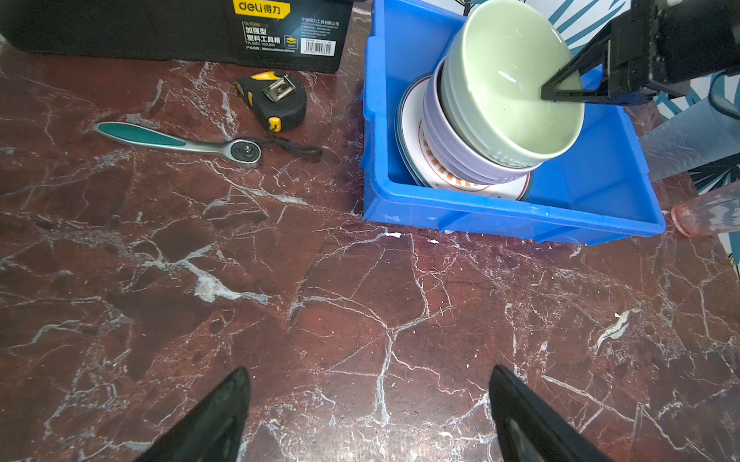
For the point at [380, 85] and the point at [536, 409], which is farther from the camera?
the point at [380, 85]

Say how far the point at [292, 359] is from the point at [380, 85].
25.9 cm

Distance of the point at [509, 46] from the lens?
28.8 cm

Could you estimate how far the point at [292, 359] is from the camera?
24.7 cm

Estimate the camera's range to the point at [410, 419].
25.9 cm

